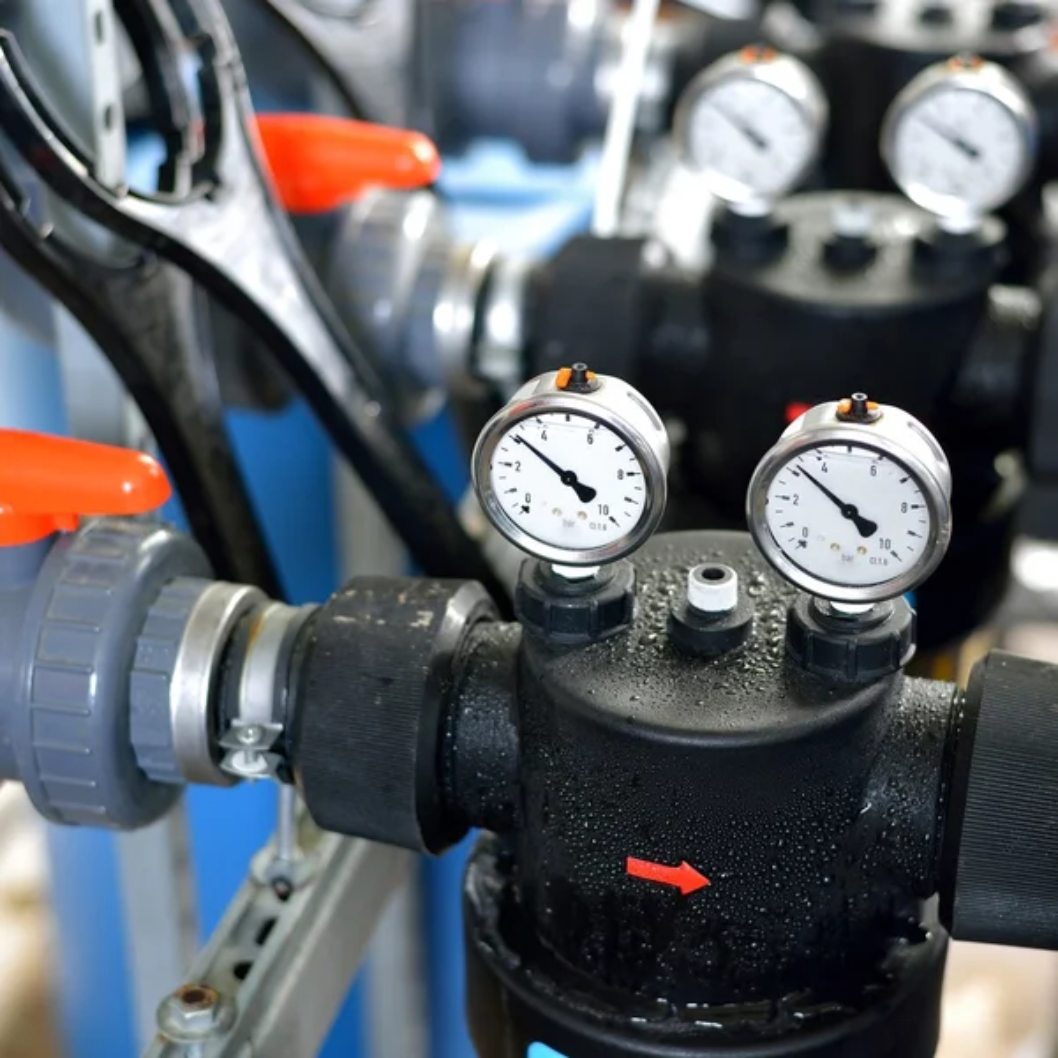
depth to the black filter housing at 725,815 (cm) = 83.9
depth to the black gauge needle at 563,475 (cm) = 86.0
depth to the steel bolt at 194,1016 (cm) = 89.4
